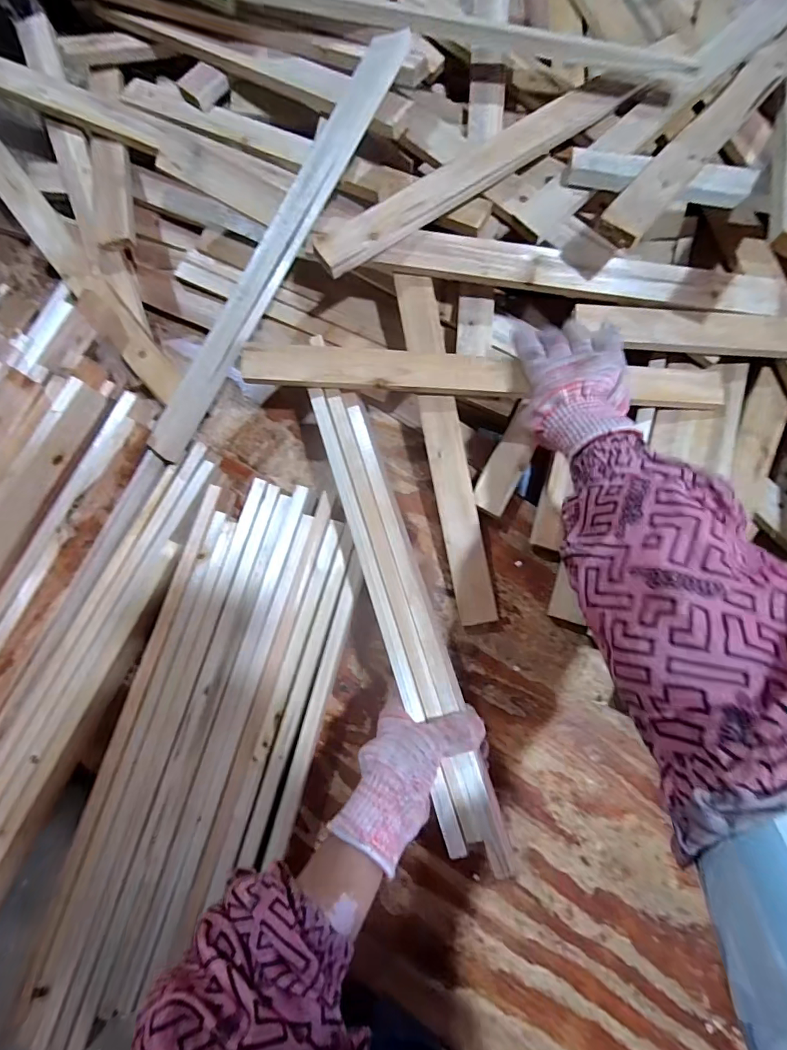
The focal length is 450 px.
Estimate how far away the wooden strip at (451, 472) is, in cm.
49.1
